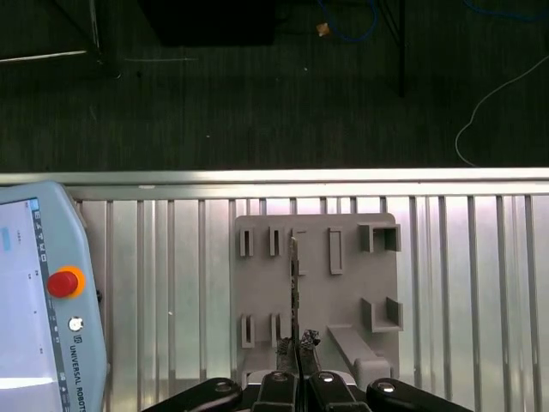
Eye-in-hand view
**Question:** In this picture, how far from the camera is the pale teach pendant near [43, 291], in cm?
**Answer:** 39.7 centimeters.

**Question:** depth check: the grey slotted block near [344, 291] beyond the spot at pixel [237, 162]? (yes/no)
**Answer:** No.

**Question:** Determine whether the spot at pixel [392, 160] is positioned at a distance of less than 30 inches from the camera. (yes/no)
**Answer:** No.

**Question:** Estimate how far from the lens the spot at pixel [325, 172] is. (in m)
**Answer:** 0.447 meters.

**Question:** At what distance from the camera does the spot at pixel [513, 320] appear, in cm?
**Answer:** 44.5 centimeters.

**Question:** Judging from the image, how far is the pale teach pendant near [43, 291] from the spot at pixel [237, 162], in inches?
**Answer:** 35.5 inches.

